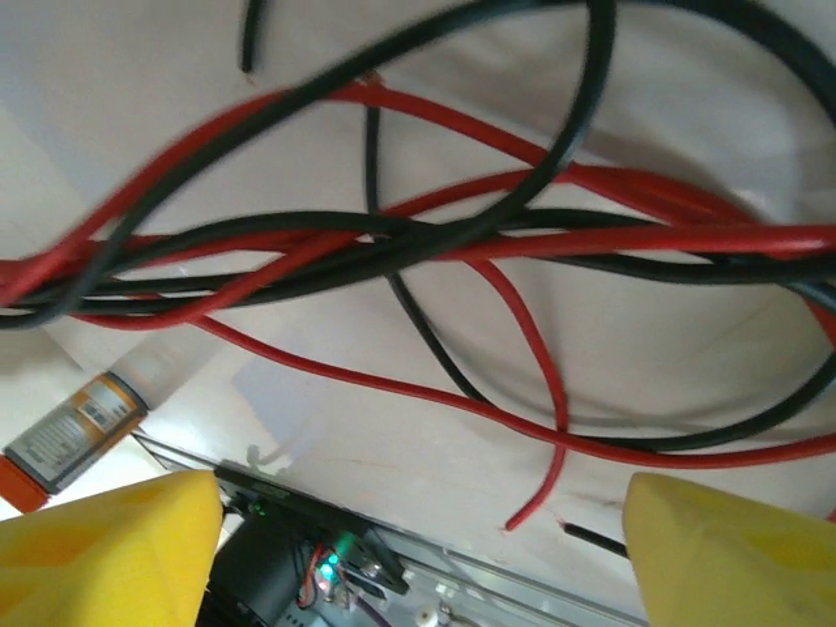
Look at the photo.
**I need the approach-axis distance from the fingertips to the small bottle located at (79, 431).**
Something like 9.3 in.

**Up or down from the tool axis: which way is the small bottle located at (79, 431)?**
It's down in the gripper's frame.

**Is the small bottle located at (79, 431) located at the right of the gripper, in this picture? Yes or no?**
No.

